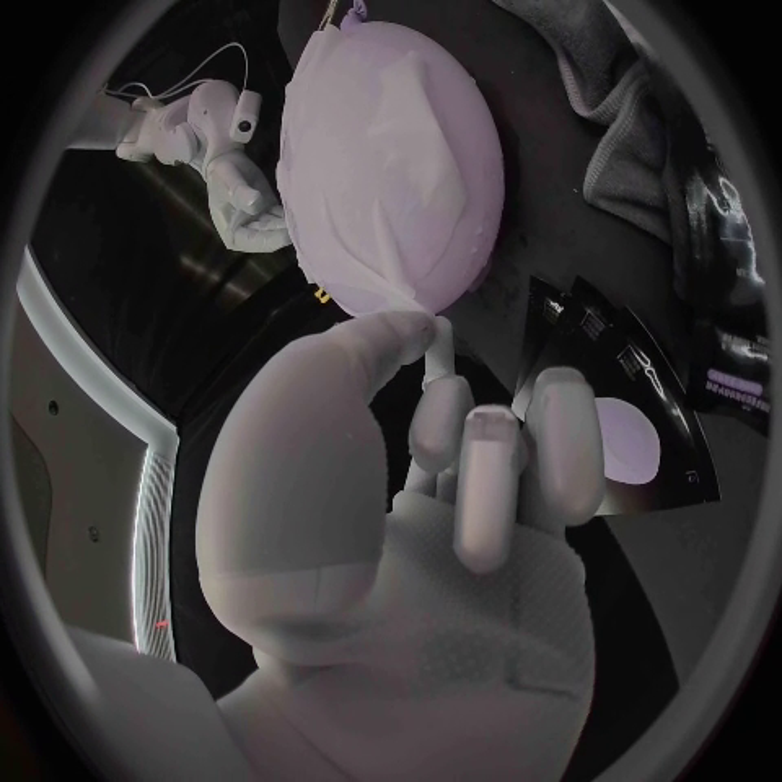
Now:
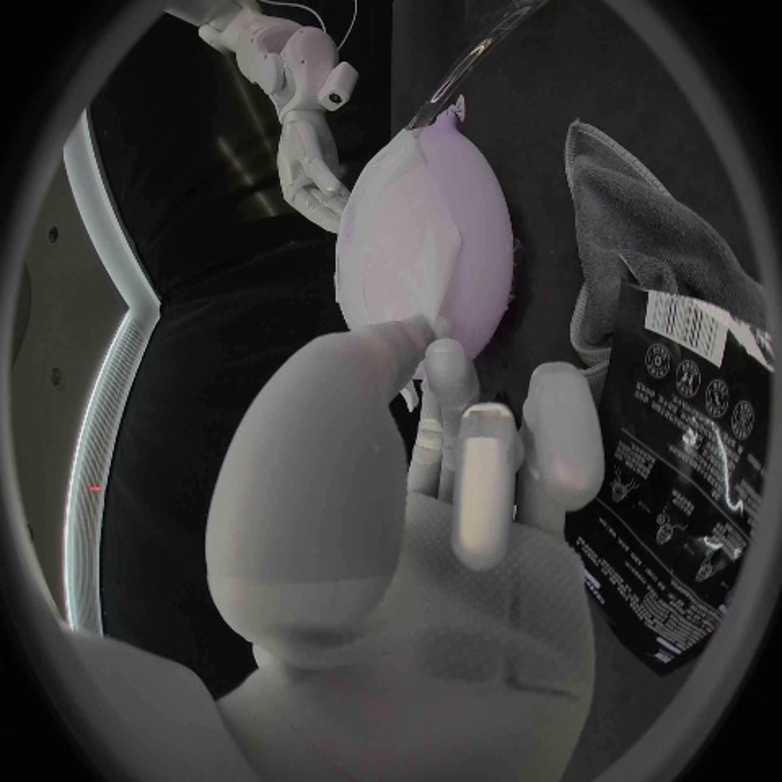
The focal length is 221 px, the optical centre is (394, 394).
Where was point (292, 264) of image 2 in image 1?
[281, 331]
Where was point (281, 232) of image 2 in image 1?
[261, 309]
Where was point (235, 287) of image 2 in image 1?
[236, 379]
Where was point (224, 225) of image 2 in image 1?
[207, 329]
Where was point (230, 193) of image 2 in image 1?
[203, 296]
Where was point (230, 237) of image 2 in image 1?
[217, 336]
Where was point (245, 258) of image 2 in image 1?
[237, 349]
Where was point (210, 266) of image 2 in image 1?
[209, 373]
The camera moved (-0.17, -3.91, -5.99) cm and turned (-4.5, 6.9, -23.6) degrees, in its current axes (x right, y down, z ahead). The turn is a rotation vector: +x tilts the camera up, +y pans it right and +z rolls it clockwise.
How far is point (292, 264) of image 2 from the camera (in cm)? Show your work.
Same point in image 1: (281, 331)
Lens distortion: too large to triangulate
Estimated depth ≈ 104.6 cm
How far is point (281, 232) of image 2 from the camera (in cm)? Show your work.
Same point in image 1: (261, 309)
Lens distortion: too large to triangulate
Estimated depth ≈ 105.3 cm
